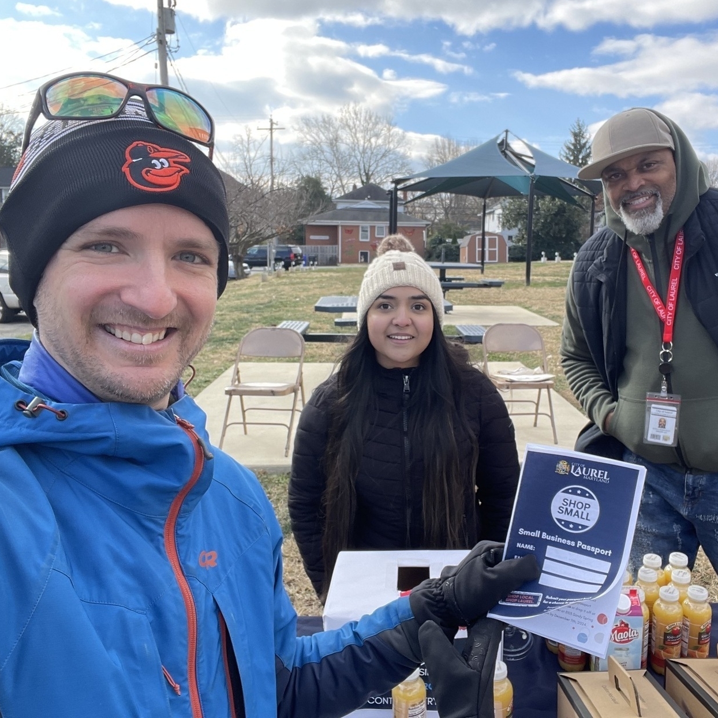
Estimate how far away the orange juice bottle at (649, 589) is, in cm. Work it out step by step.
Edges: (642, 565), (651, 612)
Physical span ≈ 13.5 cm
Apparent span = √((651 − 642)² + (612 − 565)²) = 48 px
Focal length ≈ 600 px
Depth = focal length × physical span ÷ apparent span = 600 × 13.5 ÷ 48 = 168.8 cm
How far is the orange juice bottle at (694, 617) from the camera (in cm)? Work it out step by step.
Edges: (698, 585), (695, 657)
Physical span ≈ 19.7 cm
Apparent span = √((698 − 695)² + (657 − 585)²) = 72 px
Depth = focal length × physical span ÷ apparent span = 600 × 19.7 ÷ 72 = 164.2 cm
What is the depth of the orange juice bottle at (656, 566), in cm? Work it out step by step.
Edges: (648, 553), (663, 585)
Physical span ≈ 10.3 cm
Apparent span = √((663 − 648)² + (585 − 553)²) = 35 px
Depth = focal length × physical span ÷ apparent span = 600 × 10.3 ÷ 35 = 176.6 cm
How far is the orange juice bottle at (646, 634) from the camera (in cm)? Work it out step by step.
Edges: (645, 602), (645, 668)
Physical span ≈ 17.9 cm
Apparent span = 668 − 602 = 66 px
Depth = focal length × physical span ÷ apparent span = 600 × 17.9 ÷ 66 = 162.7 cm
